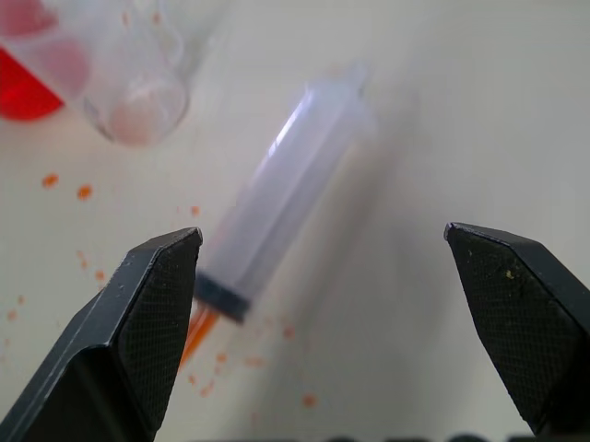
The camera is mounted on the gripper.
Q: What's the depth to point (241, 321) in centimeters?
A: ~18.3 centimetres
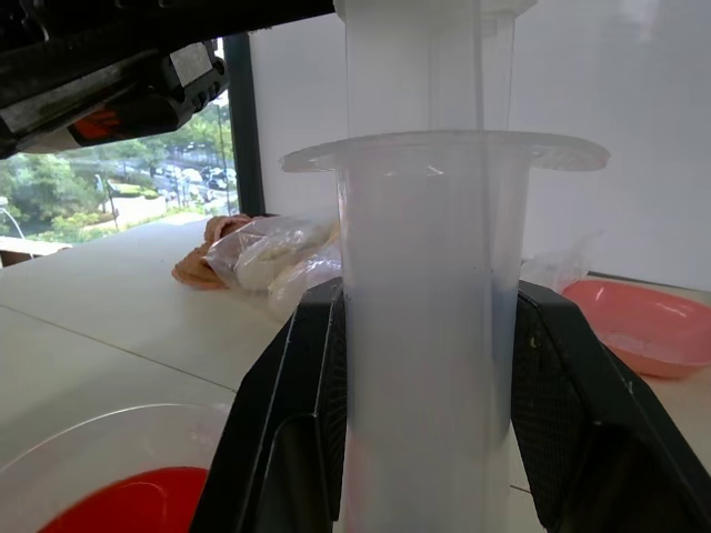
Q: What's the depth to point (46, 329) in centimeters?
A: ~46.1 centimetres
